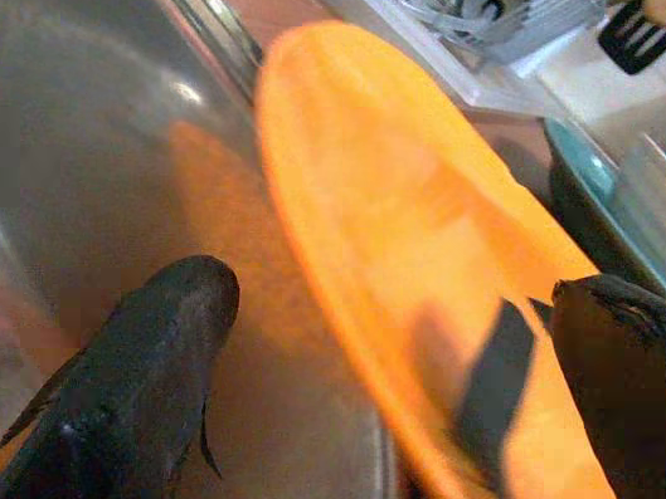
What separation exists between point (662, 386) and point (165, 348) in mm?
67

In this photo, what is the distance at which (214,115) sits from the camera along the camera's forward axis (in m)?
0.160

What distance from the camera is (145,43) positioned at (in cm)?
16.8

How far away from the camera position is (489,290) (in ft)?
0.597

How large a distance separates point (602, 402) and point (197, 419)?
67 millimetres

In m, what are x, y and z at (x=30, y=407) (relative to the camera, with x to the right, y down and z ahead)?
(-0.036, 0.019, 0.062)

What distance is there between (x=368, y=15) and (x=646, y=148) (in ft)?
0.597

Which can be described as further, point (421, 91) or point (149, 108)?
point (421, 91)

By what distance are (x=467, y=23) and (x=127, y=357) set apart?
1.426ft

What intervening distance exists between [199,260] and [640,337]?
0.073 metres

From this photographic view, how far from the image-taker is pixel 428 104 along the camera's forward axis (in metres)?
0.197

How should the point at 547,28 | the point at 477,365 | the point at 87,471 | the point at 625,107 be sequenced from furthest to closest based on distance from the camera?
the point at 625,107, the point at 547,28, the point at 477,365, the point at 87,471

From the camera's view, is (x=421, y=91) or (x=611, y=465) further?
(x=421, y=91)

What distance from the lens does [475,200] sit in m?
0.197

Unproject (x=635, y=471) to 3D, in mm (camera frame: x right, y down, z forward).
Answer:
(45, 33, 74)

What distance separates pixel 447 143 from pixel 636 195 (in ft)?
0.551

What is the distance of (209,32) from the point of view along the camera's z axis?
0.172m

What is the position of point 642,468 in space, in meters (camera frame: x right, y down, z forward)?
(0.045, 0.032, 0.073)

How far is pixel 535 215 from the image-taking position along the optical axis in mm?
205

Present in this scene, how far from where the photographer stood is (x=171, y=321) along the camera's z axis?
2.81 inches

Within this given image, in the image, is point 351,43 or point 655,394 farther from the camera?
point 351,43

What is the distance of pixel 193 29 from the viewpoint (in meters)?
0.169

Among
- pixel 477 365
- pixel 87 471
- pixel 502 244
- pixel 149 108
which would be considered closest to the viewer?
pixel 87 471
